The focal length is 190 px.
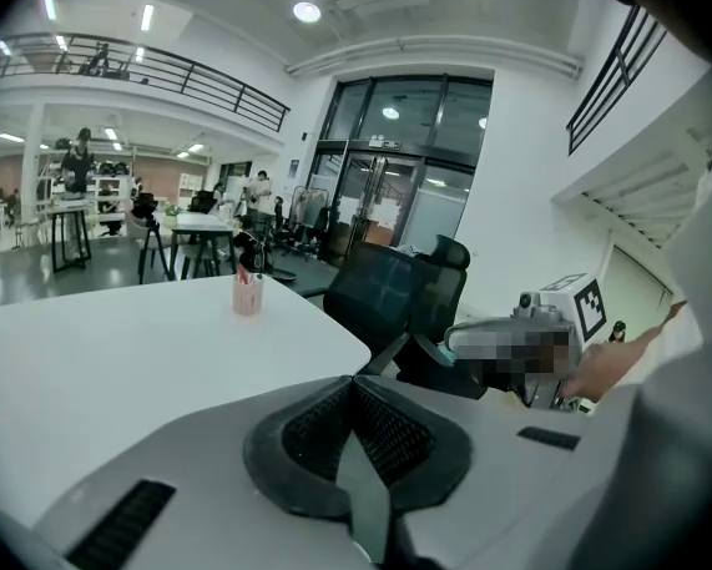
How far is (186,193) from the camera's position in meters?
4.403

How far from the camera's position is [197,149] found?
11.932ft

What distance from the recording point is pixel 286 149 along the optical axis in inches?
157.87

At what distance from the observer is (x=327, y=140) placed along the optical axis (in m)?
3.752

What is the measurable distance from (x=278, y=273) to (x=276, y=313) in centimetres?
223.4

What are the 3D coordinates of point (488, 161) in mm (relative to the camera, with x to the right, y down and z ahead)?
(1974, -1830, 2183)

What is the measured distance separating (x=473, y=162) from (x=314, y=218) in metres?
3.186

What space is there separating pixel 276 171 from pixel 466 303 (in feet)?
17.134

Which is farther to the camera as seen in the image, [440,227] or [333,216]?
[333,216]

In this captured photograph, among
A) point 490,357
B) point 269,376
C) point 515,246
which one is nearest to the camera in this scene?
point 490,357

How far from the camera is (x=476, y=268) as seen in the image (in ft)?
8.210

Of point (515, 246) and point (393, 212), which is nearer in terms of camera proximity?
point (515, 246)

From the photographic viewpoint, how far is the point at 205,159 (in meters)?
4.448

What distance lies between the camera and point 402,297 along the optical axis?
90.6 centimetres

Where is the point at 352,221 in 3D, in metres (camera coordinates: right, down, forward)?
(-0.074, -1.316, 3.782)

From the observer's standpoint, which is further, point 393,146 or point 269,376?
point 393,146

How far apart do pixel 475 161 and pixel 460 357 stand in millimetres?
3619

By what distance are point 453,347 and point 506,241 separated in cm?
298.8

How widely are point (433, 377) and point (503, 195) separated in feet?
9.309

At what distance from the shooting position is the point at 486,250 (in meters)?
2.401

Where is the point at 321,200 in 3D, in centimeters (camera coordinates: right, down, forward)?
(-73.1, -179.5, 374.6)

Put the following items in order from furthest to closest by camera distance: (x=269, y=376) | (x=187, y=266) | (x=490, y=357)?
(x=187, y=266) → (x=269, y=376) → (x=490, y=357)

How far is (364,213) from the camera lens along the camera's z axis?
362.7 centimetres
